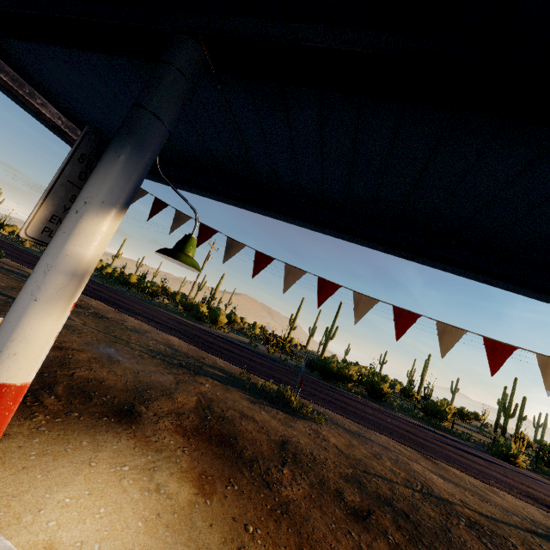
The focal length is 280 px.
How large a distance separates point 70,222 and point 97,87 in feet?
9.24

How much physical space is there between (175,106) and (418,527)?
7.23 m

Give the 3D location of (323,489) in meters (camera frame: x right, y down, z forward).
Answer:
(0.88, 3.88, 4.97)

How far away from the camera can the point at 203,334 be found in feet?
58.4

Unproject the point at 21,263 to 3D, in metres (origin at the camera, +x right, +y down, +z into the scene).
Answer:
(-15.14, -0.69, 16.45)

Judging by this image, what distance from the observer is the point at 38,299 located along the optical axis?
1.60 meters

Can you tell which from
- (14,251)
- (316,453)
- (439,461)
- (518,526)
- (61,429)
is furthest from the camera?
(14,251)

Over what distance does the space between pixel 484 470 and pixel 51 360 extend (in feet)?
50.3

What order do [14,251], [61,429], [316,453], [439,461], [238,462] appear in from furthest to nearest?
[14,251], [439,461], [316,453], [238,462], [61,429]

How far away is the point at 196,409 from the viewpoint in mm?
6117

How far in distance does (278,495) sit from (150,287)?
88.6 feet

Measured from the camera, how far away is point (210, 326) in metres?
24.8

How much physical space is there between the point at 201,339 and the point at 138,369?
8.63 m

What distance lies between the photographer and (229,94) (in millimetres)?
2629

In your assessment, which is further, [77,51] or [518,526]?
[518,526]

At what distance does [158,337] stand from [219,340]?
22.9 ft

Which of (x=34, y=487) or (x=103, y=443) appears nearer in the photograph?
(x=34, y=487)

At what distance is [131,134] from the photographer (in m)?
1.80

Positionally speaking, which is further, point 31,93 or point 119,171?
point 31,93

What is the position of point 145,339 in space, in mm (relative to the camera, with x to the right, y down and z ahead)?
(-4810, 2413, 10227)

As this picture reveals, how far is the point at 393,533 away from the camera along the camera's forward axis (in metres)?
4.50

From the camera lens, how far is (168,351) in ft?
32.7

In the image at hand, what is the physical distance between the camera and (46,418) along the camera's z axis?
3.87 metres
